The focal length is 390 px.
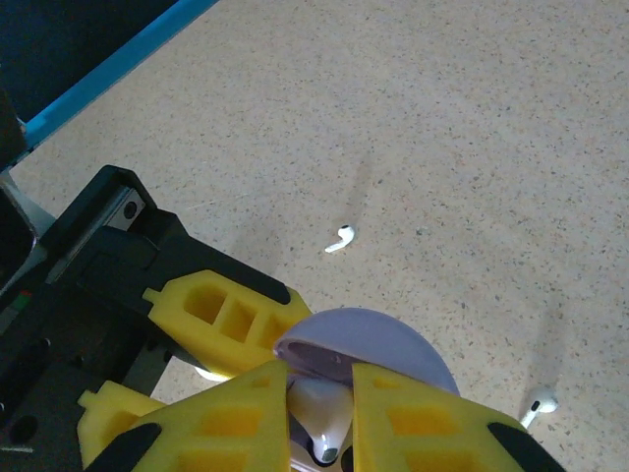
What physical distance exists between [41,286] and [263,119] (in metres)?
0.37

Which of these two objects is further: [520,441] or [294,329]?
[294,329]

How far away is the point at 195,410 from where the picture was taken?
68 mm

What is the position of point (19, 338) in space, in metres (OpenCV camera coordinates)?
(-0.073, 0.024, 0.094)

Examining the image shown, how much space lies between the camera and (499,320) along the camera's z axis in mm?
292

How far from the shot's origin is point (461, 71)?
39.8 cm

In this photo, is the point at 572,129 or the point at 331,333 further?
the point at 572,129

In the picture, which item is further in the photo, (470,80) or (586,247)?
(470,80)

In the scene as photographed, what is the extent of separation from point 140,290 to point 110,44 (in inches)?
24.40

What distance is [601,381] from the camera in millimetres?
261

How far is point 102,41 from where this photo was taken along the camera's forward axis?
1.852 feet

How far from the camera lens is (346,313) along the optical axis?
0.10 meters

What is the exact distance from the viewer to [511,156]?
1.133ft

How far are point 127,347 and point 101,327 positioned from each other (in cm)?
1.6

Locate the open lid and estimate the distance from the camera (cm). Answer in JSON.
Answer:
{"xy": [378, 342], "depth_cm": 9.0}

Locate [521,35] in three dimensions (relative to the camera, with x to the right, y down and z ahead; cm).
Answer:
(21.5, -21.4, 39.9)

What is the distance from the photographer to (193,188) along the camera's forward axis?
1.373 ft

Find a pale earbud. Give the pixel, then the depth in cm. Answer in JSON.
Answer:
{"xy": [324, 423], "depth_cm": 8.6}

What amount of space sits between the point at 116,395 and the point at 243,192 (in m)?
0.32
